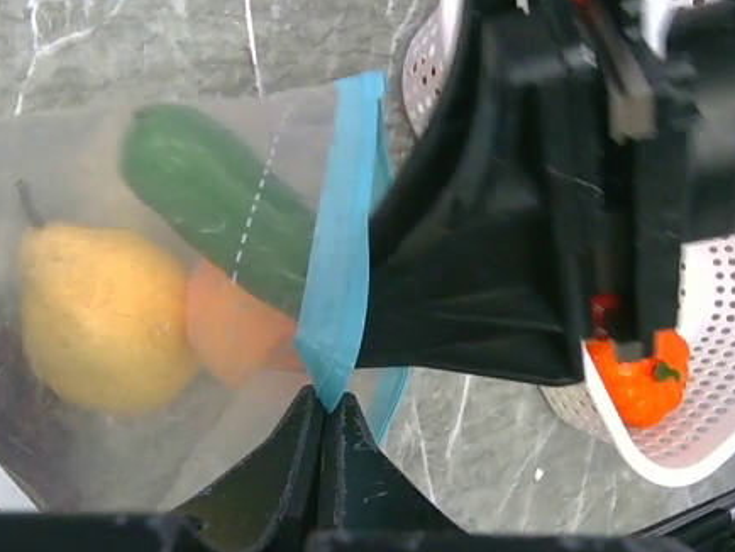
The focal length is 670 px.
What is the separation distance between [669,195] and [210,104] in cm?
27.8

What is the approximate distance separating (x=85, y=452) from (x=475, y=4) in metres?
0.261

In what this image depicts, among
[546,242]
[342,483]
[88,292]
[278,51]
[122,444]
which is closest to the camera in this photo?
[342,483]

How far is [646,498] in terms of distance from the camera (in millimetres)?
515

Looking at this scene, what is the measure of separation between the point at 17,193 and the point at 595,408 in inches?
13.21

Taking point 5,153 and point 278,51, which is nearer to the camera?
point 5,153

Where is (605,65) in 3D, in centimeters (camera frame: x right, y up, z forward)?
(4.3, 3.8, 12.3)

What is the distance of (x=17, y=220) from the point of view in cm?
31.0

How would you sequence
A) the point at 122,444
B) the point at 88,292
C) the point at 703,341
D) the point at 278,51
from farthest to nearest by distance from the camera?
the point at 703,341
the point at 278,51
the point at 122,444
the point at 88,292

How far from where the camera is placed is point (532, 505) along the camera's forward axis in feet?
1.509

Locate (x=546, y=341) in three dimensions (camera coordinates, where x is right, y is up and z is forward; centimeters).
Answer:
(5.0, -1.8, 18.5)

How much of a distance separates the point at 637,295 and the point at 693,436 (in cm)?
34.9

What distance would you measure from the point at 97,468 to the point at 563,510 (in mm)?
328

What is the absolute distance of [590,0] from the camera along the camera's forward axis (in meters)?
0.134

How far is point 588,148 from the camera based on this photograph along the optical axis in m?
0.132

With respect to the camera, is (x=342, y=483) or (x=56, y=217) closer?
(x=342, y=483)

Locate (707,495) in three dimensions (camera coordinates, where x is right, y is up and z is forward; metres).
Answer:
(0.290, -0.187, 0.552)

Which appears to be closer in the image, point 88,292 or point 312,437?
point 312,437

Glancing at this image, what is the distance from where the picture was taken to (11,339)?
0.290 metres

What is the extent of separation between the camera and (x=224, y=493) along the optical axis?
85 mm

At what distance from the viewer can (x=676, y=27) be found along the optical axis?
14.6cm

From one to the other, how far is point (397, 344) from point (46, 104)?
0.231 meters

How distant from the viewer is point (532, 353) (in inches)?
7.37
